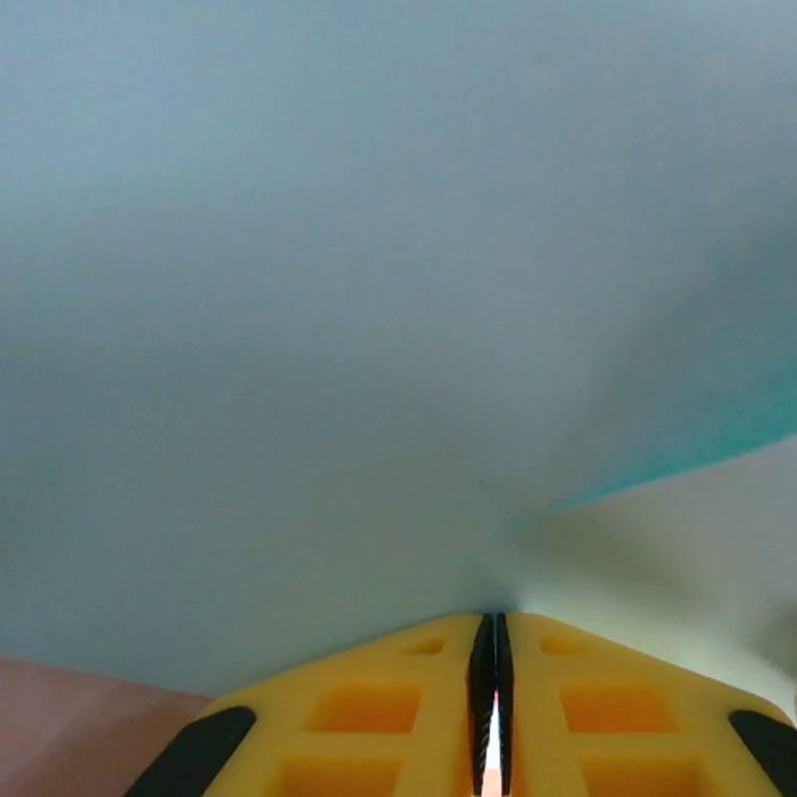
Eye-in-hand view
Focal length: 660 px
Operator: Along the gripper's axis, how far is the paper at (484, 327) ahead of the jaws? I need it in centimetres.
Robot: 0.9 cm.
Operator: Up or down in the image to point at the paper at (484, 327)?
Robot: Up.
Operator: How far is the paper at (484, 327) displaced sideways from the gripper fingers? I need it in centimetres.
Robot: 0.1 cm left.
